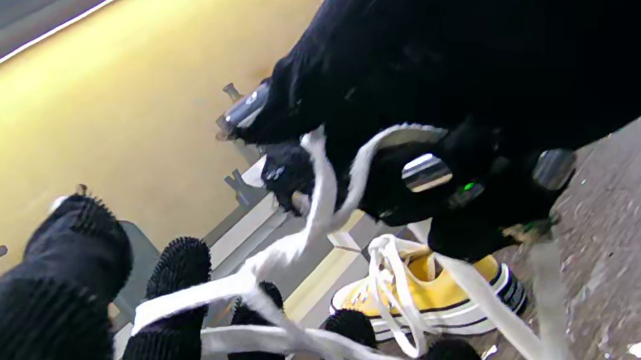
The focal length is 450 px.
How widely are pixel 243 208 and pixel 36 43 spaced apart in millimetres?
342

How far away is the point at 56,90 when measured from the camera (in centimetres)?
52.4

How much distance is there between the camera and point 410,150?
5.59 inches

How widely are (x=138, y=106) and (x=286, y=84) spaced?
1.678 ft

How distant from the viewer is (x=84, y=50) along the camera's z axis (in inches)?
21.90

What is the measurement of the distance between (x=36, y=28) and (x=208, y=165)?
28.2cm

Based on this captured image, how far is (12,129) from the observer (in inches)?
19.01

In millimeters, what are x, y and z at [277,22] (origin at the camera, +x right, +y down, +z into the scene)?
(-71, -247, 727)

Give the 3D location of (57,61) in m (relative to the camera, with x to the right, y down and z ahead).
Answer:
(-0.334, -0.152, 0.534)

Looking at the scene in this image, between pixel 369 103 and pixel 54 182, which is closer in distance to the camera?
pixel 369 103

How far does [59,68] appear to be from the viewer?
533 mm

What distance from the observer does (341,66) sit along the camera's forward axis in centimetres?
12.1

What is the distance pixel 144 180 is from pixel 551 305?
1.606 ft

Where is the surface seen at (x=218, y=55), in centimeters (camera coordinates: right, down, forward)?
(-15.1, -18.3, 65.7)

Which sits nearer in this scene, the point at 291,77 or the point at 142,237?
the point at 291,77

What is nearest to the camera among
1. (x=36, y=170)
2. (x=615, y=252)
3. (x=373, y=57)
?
(x=373, y=57)

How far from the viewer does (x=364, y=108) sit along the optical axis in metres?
0.131

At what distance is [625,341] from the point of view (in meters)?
0.274

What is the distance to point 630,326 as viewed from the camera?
0.918 feet

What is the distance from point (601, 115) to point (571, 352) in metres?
0.200

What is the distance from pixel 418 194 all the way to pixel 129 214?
467 mm

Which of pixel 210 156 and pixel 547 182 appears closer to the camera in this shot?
pixel 547 182

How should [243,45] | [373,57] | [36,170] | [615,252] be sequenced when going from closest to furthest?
[373,57]
[615,252]
[36,170]
[243,45]
